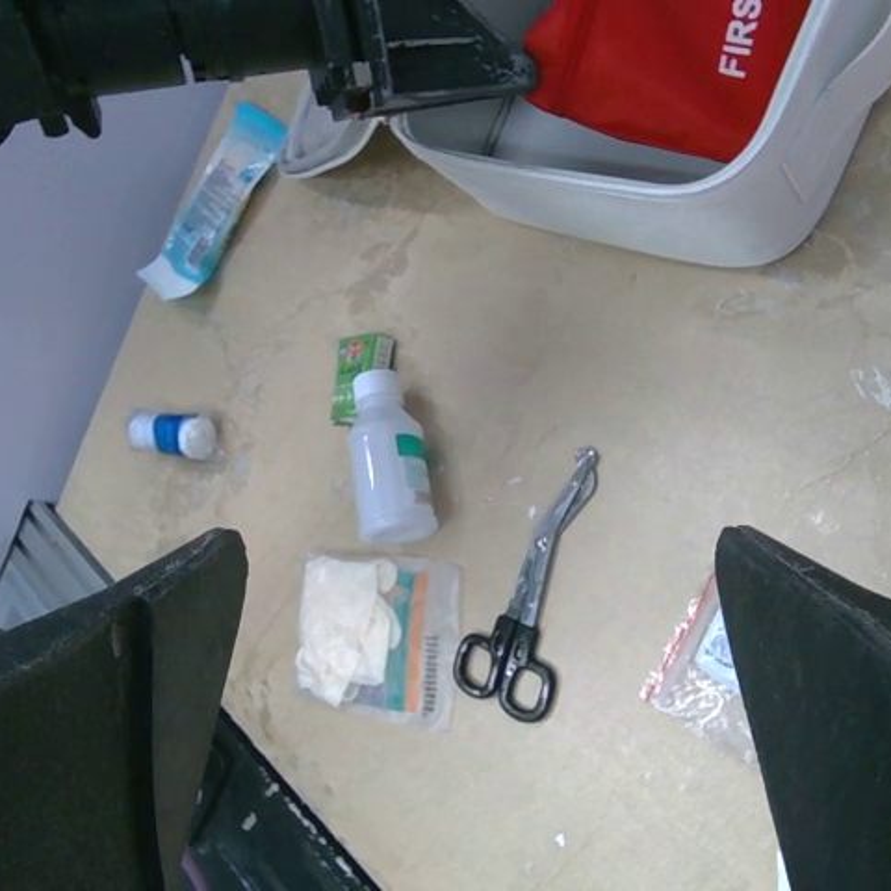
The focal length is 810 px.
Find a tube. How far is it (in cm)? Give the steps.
Location: (216, 195)
Edges: (161, 298), (268, 114)
Size in the image = sqrt((268 - 161)^2 + (298 - 114)^2) = 213 px
Physical size ≈ 17.5 cm
Distance = focal length * physical size / size in the image = 810 * 17.5 / 213 = 66.5 cm
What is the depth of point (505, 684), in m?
0.428
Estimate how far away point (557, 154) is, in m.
0.463
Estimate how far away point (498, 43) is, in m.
0.367
